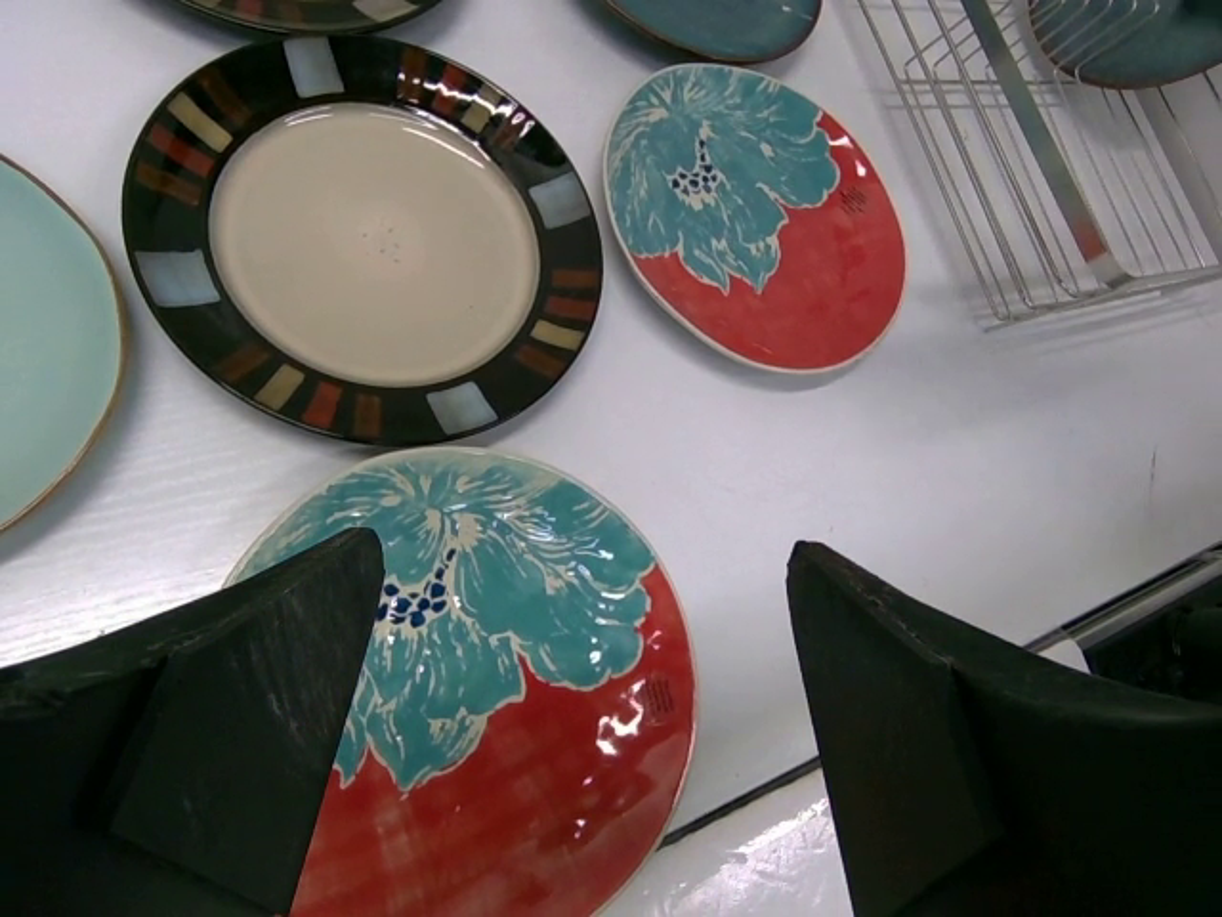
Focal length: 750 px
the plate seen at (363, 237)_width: 22cm
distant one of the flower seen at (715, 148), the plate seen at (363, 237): the flower
